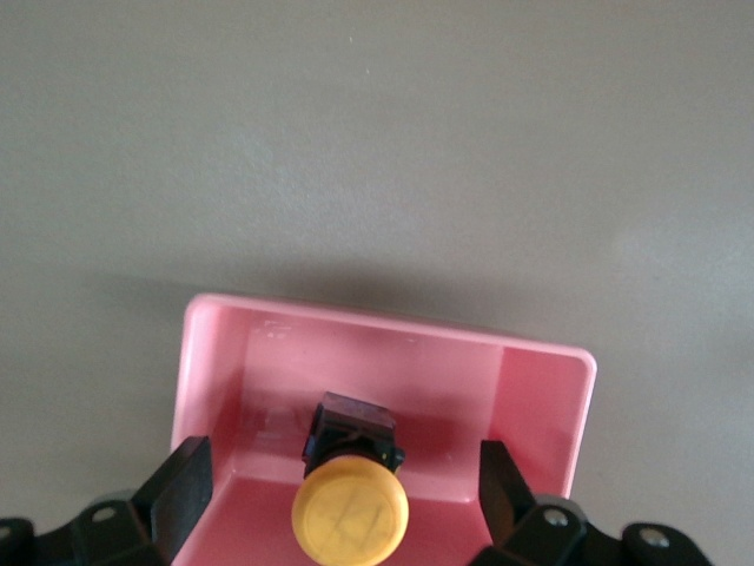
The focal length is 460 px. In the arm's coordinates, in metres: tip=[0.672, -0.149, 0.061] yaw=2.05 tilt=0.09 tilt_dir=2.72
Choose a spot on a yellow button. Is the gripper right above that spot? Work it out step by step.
Yellow button: pixel (351, 504)
Spot straight below the gripper: (349, 450)
Error right in the picture ~ 0.001 m
Error up in the picture ~ -0.012 m
Picture right, in the arm's axes = (cos(yaw), sin(yaw)) = (cos(2.05), sin(2.05)) = (-0.461, 0.887)
Picture up, in the arm's axes = (-sin(yaw), cos(yaw)) = (-0.887, -0.461)
Move = error right * picture right + error up * picture up = 0.001 * (-0.461, 0.887) + (-0.012) * (-0.887, -0.461) = (0.010, 0.006) m
New position = tip + move = (0.672, -0.149) + (0.010, 0.006) = (0.682, -0.143) m
Length of the move = sqrt(0.010**2 + 0.006**2) = 0.012 m
Lined up (within 0.02 m)? 0.012 < 0.02, so yes
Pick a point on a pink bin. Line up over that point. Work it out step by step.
Pink bin: pixel (260, 359)
Spot straight below the gripper: (349, 450)
Error right in the picture ~ -0.041 m
Error up in the picture ~ 0.020 m
Picture right, in the arm's axes = (cos(yaw), sin(yaw)) = (cos(2.05), sin(2.05)) = (-0.461, 0.887)
Picture up, in the arm's axes = (-sin(yaw), cos(yaw)) = (-0.887, -0.461)
Move = error right * picture right + error up * picture up = -0.041 * (-0.461, 0.887) + 0.020 * (-0.887, -0.461) = (0.001, -0.046) m
New position = tip + move = (0.672, -0.149) + (0.001, -0.046) = (0.673, -0.195) m
Length of the move = sqrt(0.001**2 + (-0.046)**2) = 0.046 m
Lined up to begin with (within 0.02 m)? 0.046 >= 0.02, so no
